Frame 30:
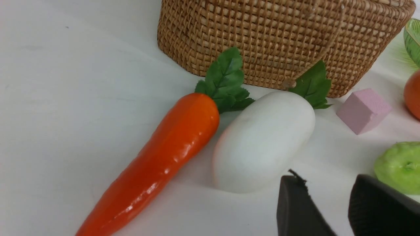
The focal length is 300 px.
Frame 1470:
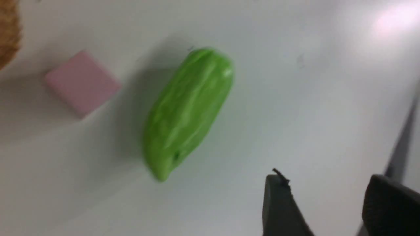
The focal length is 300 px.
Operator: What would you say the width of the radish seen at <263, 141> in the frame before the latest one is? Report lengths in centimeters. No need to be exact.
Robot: 5 centimetres.
